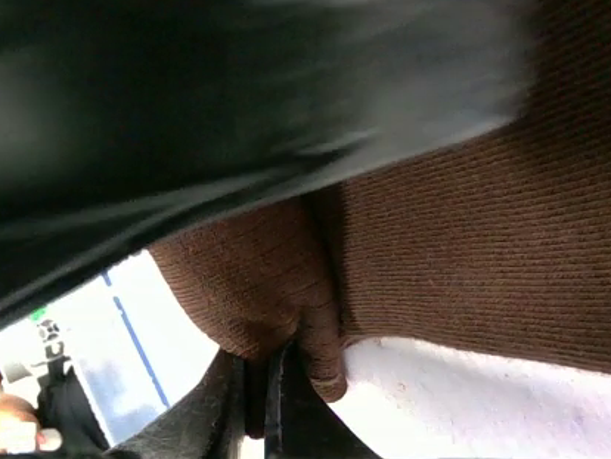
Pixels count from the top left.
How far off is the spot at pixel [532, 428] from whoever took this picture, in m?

Roughly 0.102 metres.

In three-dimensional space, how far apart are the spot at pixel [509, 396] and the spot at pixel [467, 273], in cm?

Roughly 2.5 centimetres.

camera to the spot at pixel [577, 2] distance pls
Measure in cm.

Roughly 7.0 centimetres.

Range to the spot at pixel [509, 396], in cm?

Roughly 10.4 centimetres.

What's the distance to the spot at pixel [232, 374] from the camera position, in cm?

Roughly 10.9 centimetres.

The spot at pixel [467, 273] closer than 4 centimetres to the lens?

No.

